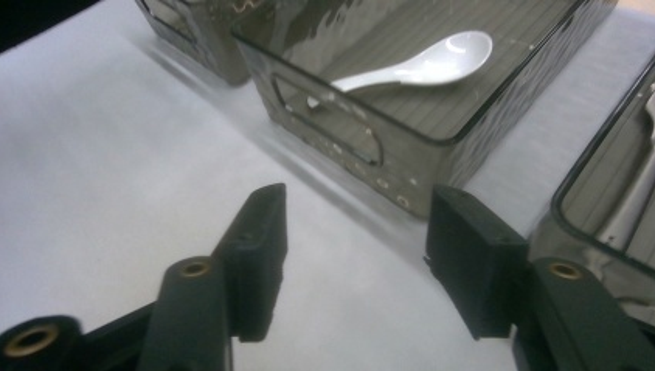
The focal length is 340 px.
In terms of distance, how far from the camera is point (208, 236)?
218mm

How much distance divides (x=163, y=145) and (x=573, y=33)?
290mm

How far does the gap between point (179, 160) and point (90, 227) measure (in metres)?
0.076

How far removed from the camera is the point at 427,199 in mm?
176

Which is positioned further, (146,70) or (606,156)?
(146,70)

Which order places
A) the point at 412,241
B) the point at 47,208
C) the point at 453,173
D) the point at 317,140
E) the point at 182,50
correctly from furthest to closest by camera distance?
the point at 182,50, the point at 47,208, the point at 317,140, the point at 412,241, the point at 453,173

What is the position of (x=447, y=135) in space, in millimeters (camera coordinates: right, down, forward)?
(81, -33, 227)

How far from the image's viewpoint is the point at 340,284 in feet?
0.619

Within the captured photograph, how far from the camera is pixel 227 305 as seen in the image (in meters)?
0.065

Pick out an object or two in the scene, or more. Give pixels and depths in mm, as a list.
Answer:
- white spoon (421, 65): 246 mm
- metal utensil (635, 196): 186 mm

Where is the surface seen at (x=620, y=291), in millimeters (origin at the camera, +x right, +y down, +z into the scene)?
(85, 31, 97)

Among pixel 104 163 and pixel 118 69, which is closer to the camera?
pixel 104 163

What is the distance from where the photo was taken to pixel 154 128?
281mm

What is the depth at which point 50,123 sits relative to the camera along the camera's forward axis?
0.999 feet

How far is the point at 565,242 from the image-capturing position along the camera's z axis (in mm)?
115

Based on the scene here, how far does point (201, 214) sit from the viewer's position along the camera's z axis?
22.8 cm

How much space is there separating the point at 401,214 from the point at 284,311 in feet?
0.288

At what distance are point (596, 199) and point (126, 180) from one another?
312 mm
